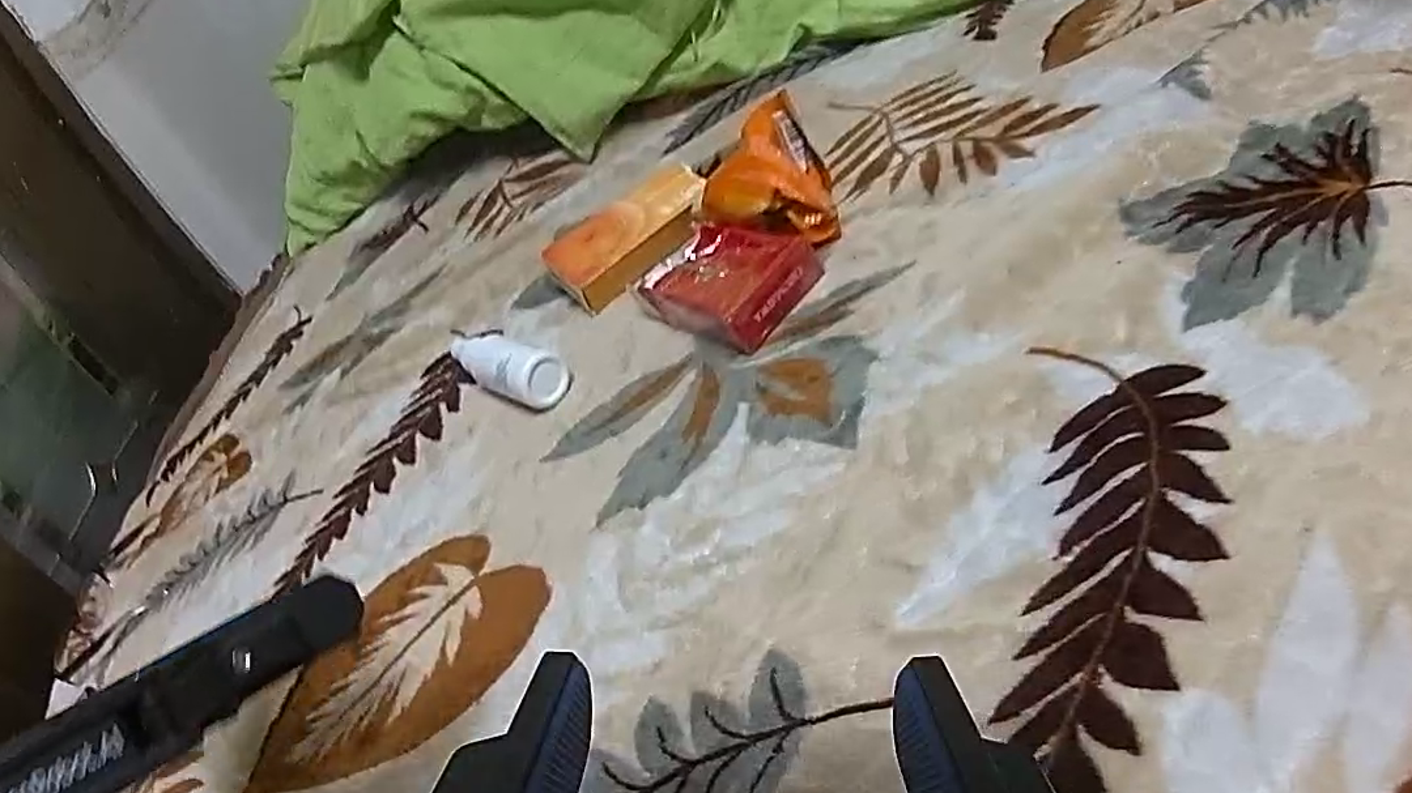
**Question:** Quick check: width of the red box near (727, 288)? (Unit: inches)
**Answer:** 2.5 inches.

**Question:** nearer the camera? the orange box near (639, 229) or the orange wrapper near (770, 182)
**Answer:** The orange wrapper.

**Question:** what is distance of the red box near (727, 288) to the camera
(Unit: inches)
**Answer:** 14.1 inches.

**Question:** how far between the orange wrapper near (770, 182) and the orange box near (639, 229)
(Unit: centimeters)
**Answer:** 10.0 centimeters.

